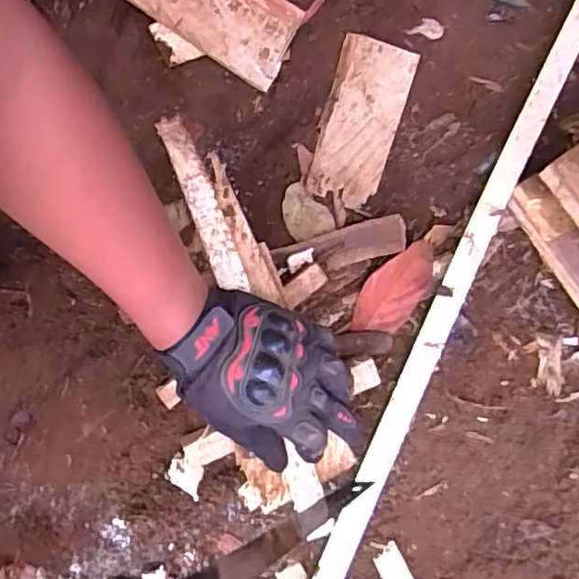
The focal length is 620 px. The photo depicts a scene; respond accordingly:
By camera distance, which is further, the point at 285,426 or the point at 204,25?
the point at 204,25

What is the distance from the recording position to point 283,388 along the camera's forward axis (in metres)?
0.454

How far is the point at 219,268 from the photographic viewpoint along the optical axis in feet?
1.652

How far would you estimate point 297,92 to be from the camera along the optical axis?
620 mm

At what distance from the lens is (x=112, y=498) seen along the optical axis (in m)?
0.577

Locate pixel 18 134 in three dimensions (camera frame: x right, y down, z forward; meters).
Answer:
(-0.137, -0.079, 0.300)

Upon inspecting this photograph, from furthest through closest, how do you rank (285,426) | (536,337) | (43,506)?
(536,337) > (43,506) > (285,426)

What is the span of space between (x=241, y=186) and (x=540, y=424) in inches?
14.65

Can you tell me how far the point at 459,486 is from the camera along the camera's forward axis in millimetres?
615

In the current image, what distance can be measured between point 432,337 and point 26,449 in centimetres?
40.2

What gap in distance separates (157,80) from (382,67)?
0.228 meters

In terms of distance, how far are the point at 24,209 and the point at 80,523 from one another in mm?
347

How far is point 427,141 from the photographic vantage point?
0.645 metres

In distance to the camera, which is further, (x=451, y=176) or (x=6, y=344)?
(x=451, y=176)

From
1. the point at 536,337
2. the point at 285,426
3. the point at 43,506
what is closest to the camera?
the point at 285,426

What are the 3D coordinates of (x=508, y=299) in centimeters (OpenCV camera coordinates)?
(21.9, 0.9, 64.6)

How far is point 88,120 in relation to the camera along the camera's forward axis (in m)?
0.319

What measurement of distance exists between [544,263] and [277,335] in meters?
0.315

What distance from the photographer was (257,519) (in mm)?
582

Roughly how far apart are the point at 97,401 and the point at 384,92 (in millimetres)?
417

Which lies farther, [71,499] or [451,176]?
[451,176]

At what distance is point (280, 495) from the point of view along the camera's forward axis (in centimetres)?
52.5

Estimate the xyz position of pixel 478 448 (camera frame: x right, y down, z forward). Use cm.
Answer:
(18.0, 15.2, 61.8)
